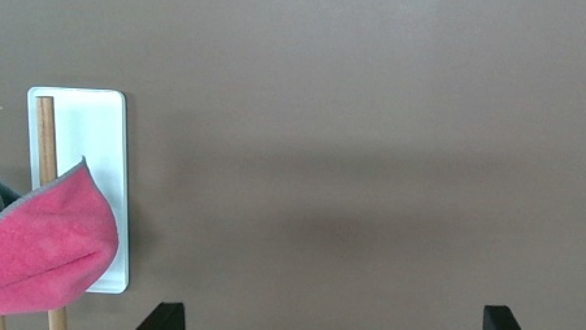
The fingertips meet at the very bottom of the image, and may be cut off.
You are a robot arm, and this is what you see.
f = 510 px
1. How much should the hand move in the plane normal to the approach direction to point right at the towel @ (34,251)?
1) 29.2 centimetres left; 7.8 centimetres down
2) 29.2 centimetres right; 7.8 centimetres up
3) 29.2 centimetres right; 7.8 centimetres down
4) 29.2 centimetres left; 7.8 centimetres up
1) 29.2 centimetres left; 7.8 centimetres down
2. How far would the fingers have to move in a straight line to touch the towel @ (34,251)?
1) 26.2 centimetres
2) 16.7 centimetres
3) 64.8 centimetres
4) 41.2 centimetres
4) 41.2 centimetres
